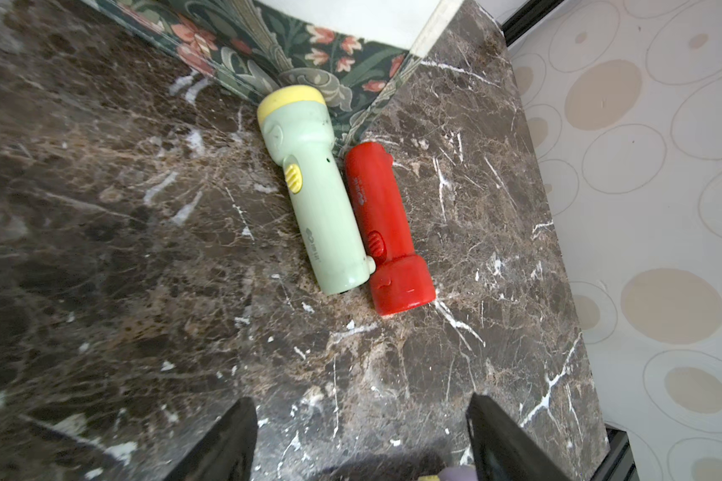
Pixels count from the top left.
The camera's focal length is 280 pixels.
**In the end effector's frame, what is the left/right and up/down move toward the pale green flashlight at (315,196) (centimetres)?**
Left: 2.8 cm, up: 3.8 cm.

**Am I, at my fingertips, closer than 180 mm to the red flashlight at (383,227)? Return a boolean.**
True

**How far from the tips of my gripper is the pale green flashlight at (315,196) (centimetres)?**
11.8 cm.

